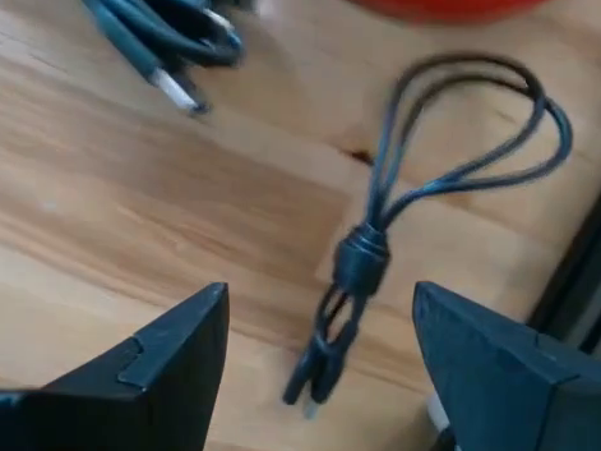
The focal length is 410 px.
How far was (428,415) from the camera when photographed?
0.19 metres

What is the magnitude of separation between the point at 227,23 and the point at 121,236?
8.3 cm

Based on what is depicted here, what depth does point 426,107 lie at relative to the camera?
0.504 feet

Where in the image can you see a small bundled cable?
(364, 257)

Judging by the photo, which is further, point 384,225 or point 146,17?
point 384,225

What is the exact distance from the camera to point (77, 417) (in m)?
0.04

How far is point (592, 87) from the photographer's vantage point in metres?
0.16

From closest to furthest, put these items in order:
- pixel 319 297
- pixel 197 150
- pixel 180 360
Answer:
pixel 180 360 < pixel 197 150 < pixel 319 297

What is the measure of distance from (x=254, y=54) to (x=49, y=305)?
120 mm

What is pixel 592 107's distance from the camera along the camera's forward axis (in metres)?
0.16

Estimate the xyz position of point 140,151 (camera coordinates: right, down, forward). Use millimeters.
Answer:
(-57, -26, 144)

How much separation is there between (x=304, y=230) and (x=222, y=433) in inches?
3.79

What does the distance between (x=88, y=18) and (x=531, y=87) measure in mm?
157

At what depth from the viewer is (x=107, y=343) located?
0.524ft

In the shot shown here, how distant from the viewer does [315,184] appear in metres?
0.15

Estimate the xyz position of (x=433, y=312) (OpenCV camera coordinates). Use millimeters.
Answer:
(30, 20, 94)

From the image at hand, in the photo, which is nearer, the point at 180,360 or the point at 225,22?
the point at 180,360

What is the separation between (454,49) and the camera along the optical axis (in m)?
0.15
